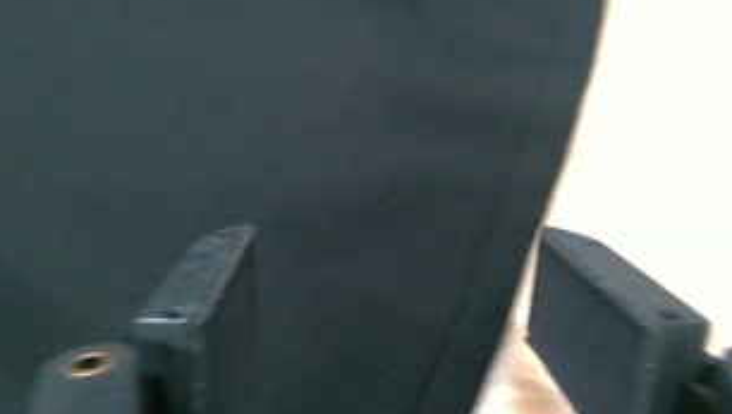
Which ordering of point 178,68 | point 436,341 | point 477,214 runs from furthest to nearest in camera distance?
1. point 178,68
2. point 477,214
3. point 436,341

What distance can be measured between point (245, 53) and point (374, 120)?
5.9cm

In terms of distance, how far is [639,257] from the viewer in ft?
0.451

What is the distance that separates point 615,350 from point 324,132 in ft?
0.378

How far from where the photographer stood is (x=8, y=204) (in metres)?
0.162

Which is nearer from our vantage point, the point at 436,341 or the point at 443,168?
the point at 436,341

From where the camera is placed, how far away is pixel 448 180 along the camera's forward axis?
15.7 cm

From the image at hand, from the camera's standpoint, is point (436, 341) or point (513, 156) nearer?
point (436, 341)

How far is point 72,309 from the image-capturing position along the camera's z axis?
5.48 inches

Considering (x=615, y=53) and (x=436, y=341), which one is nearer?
(x=436, y=341)

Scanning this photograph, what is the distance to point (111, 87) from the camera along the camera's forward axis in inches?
7.49

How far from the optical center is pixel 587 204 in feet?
0.484

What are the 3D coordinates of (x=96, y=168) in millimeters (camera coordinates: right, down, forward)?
(-88, -12, 167)

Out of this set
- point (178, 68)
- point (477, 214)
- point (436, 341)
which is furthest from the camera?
point (178, 68)

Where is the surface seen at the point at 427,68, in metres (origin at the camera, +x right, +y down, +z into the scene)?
(0.021, -0.047, 0.180)

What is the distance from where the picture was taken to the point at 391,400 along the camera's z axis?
0.362 feet

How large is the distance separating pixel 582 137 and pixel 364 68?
2.92 inches

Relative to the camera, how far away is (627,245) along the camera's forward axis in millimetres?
139

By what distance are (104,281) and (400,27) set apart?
5.10 inches

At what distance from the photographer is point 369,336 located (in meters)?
0.120

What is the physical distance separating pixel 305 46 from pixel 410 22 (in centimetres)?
3.9

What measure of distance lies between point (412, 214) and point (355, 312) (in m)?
0.034

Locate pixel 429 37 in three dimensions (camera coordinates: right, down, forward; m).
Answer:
(0.022, -0.060, 0.186)
